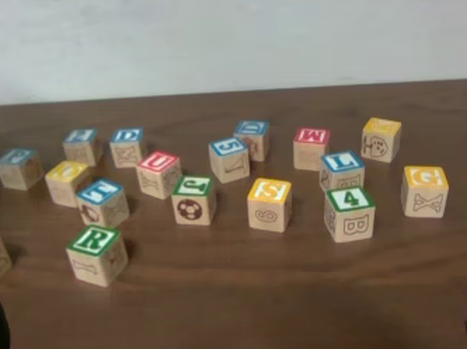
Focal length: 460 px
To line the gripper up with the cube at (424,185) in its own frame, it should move 152 mm right and 92 mm down.
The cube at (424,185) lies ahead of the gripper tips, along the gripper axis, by 246 mm.
